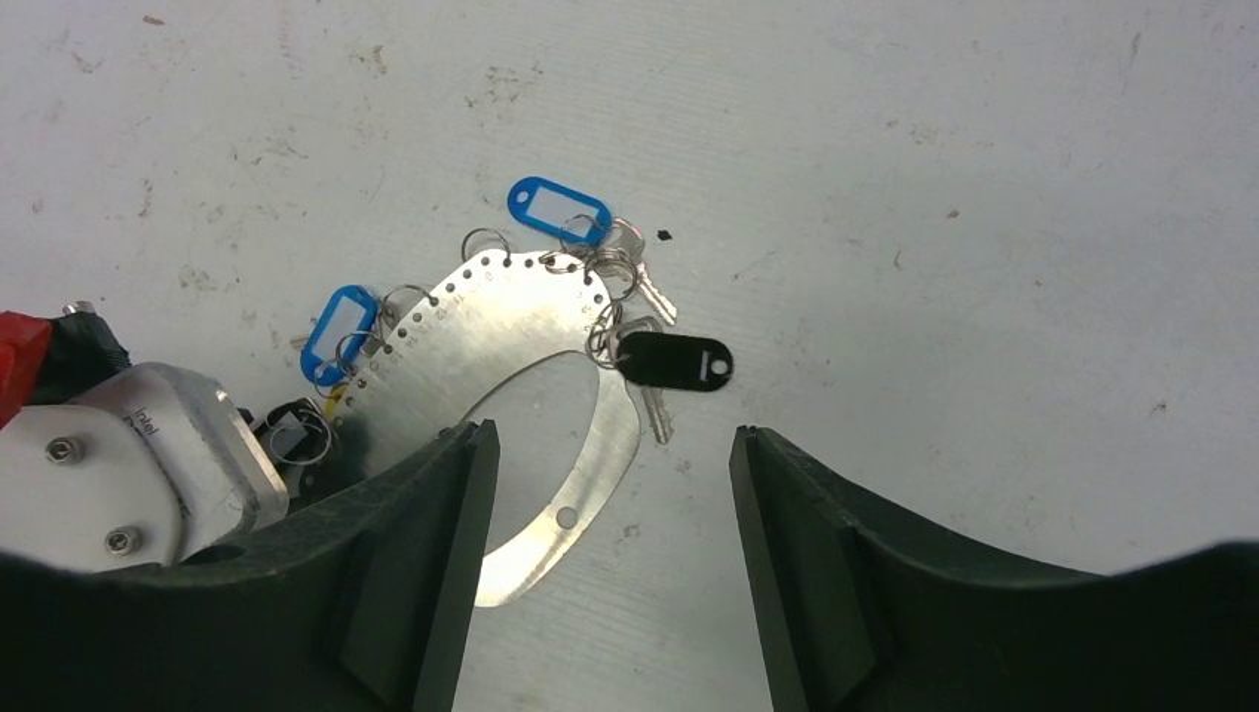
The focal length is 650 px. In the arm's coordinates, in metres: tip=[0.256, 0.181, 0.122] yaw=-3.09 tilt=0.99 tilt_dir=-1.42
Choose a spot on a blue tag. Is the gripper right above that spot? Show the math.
Blue tag: at (544, 203)
Where the gripper would land: (659, 432)
Error right in the image ≈ -0.051 m
Error up in the image ≈ 0.101 m
Image right, in the arm's axes = (cos(yaw), sin(yaw)) = (cos(-3.09), sin(-3.09)) = (-0.999, -0.052)
Image up, in the arm's axes = (-sin(yaw), cos(yaw)) = (0.052, -0.999)
Move = error right · image right + error up · image up = -0.051 · (-0.999, -0.052) + 0.101 · (0.052, -0.999) = (0.056, -0.098) m
New position = tip + move = (0.256, 0.181) + (0.056, -0.098) = (0.312, 0.083) m
Length of the move = √(0.056² + (-0.098)²) = 0.113 m
Lined up (within 0.02 m)? 0.113 ≥ 0.02, so no
